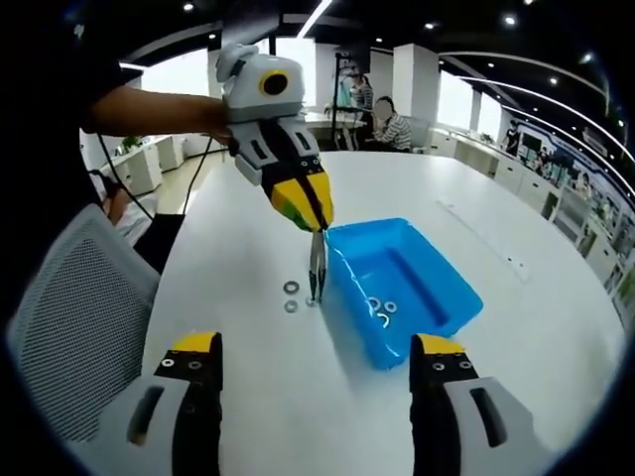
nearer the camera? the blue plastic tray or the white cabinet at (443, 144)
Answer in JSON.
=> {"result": "blue plastic tray"}
